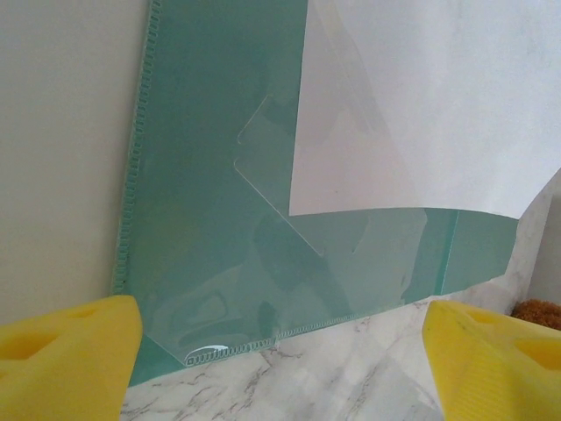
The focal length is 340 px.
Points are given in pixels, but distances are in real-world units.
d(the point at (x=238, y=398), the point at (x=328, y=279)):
0.068 metres
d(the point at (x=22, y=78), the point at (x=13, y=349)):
0.059 metres
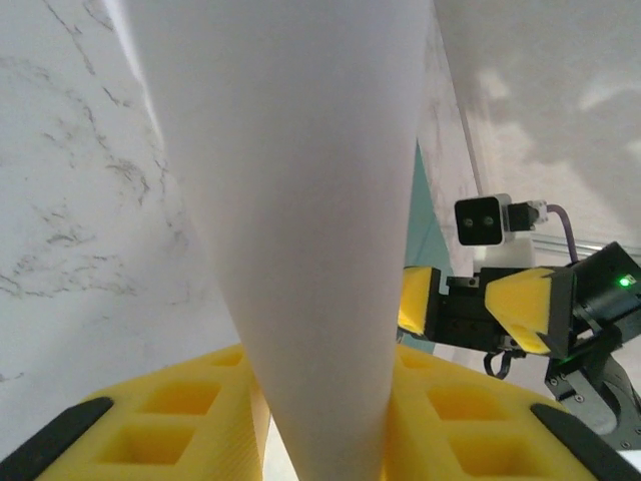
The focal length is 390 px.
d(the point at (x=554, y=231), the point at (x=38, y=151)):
0.958 metres
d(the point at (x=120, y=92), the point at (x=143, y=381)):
0.159 metres
